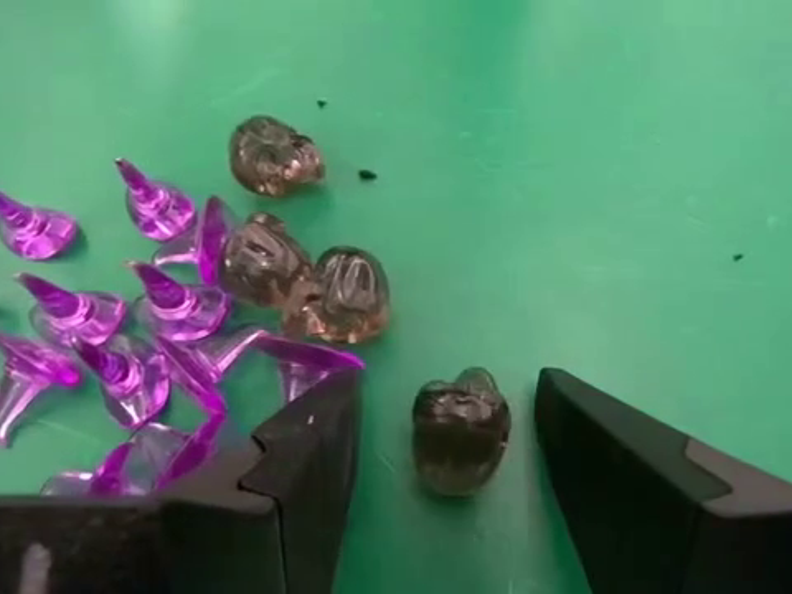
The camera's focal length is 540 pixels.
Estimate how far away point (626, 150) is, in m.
0.142
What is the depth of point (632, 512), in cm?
7.0
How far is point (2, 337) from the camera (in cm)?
12.7
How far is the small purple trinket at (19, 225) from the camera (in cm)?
14.1
